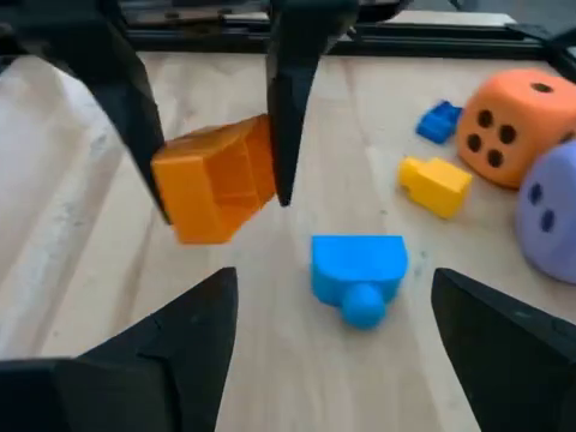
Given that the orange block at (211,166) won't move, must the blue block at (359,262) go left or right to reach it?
Left
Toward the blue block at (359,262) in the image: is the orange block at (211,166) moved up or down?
Down
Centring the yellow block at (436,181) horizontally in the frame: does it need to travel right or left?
Left
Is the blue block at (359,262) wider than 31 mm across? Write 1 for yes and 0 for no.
1
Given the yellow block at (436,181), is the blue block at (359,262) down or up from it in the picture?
Down
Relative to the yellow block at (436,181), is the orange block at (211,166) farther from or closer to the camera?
Closer
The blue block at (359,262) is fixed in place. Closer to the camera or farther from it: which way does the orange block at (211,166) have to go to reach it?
Farther
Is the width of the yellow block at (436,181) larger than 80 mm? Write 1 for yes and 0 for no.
0
